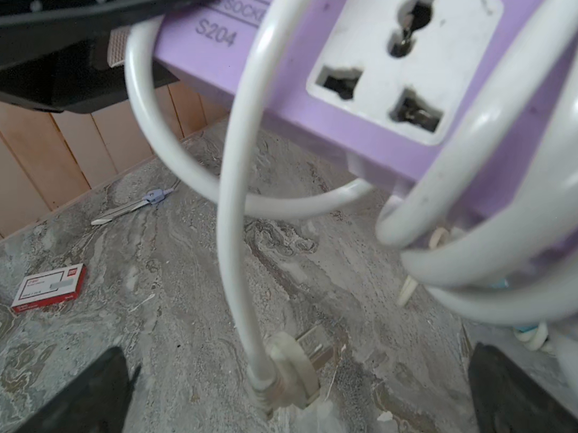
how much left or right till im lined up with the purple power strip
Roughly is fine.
3 cm to the left.
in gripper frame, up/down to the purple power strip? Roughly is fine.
It's 7 cm up.
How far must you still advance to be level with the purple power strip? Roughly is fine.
The purple power strip is 4 cm ahead.
